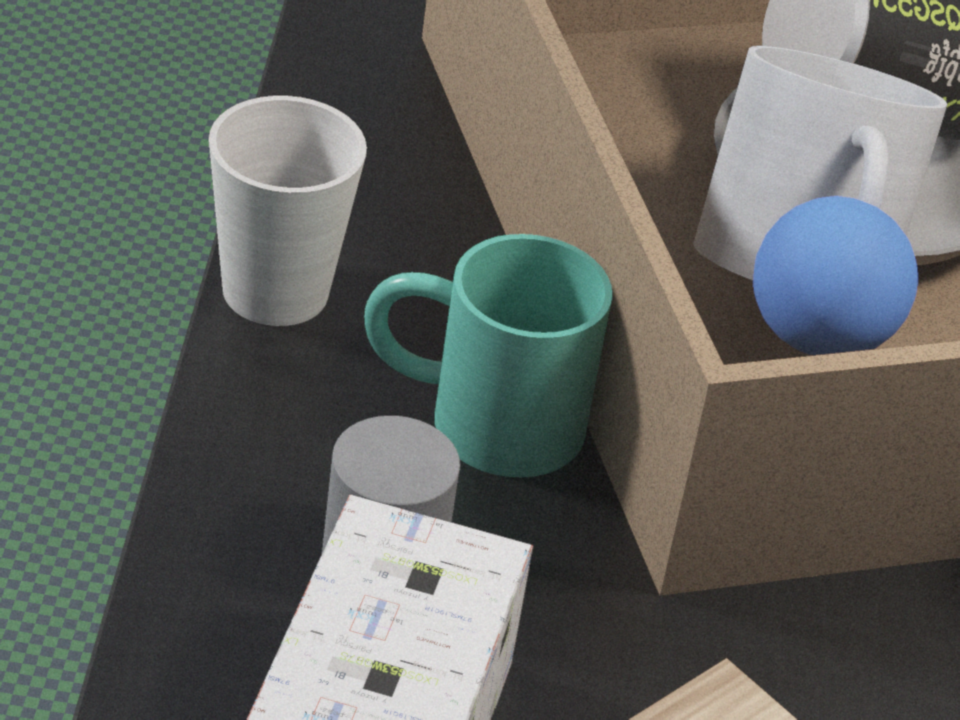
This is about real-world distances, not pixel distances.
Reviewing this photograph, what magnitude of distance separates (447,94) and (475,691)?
463 millimetres

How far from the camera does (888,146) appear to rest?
115.6cm

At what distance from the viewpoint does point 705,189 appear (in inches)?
52.20

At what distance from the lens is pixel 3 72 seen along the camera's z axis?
2.72 m

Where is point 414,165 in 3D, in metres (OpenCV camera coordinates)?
(-0.032, -0.095, 1.319)

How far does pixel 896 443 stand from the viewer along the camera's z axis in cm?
109.5

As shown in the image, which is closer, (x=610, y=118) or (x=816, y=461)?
(x=816, y=461)

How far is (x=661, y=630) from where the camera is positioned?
1105 mm

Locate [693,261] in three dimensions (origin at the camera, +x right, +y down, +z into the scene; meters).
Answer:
(0.102, -0.047, 1.283)

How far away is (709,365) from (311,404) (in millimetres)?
212

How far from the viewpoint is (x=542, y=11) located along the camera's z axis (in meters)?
1.22

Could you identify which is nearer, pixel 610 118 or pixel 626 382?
pixel 626 382

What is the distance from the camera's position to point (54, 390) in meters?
2.38

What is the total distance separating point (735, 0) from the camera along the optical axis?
1.43 m

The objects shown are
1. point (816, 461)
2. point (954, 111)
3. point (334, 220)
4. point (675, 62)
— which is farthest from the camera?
point (675, 62)

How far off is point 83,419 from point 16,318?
14.6 centimetres

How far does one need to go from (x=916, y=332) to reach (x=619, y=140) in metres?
0.19
